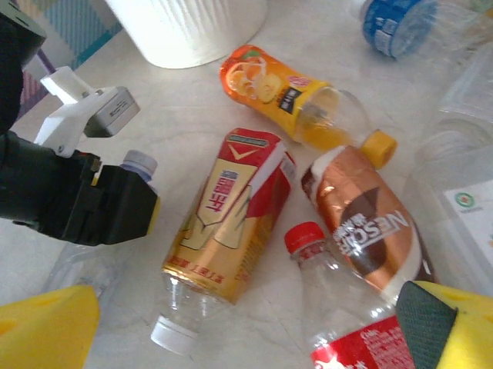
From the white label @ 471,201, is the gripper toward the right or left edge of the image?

left

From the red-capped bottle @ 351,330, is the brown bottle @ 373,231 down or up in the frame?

up

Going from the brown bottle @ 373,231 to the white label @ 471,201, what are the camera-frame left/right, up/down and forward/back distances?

right 6.5 cm, up 1.9 cm and back 0.1 cm

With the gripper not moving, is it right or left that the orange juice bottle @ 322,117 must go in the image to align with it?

left

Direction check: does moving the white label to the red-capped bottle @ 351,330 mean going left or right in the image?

left

